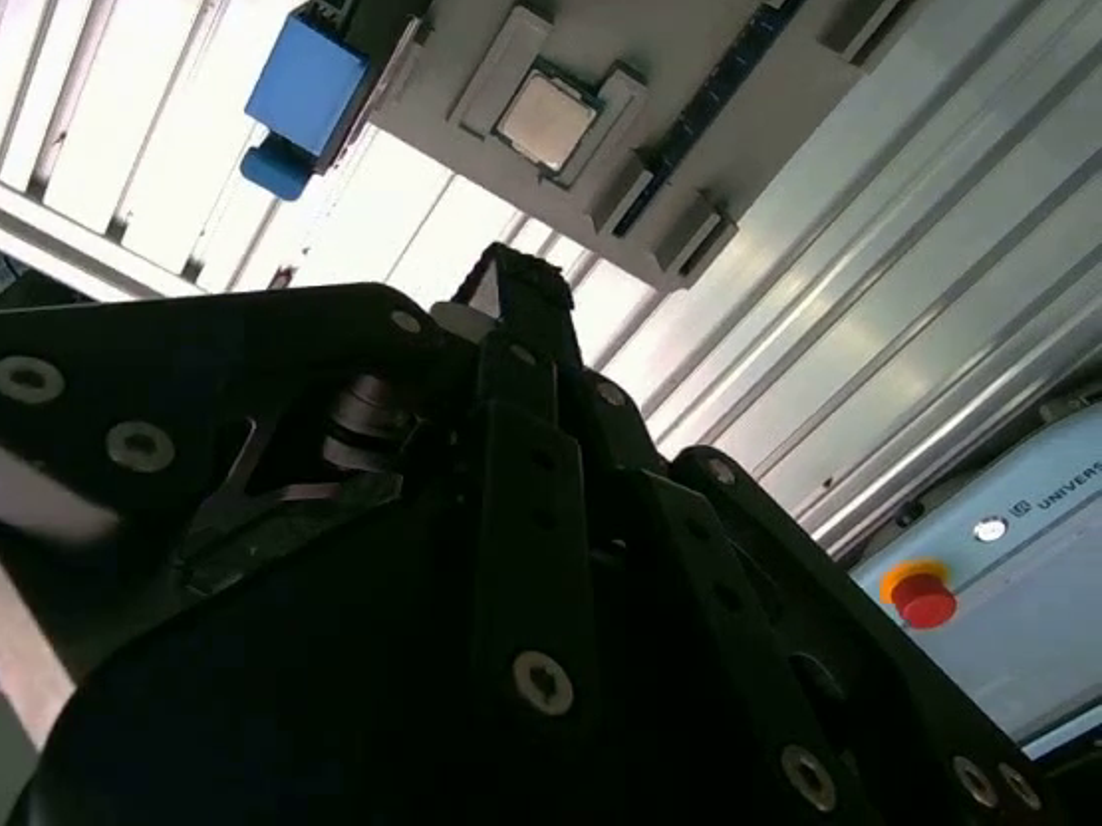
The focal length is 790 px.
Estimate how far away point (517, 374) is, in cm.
11.5
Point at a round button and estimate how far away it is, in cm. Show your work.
Location: (924, 598)
Endpoints: (906, 578), (941, 624)
Size in pixels = √((941 − 906)² + (624 − 578)²) = 58 px
True size ≈ 3.0 cm
Distance from the camera = focal length × true size / size in pixels = 790 × 3.0 / 58 = 40.9 cm
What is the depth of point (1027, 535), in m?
0.406
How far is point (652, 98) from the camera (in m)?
0.332
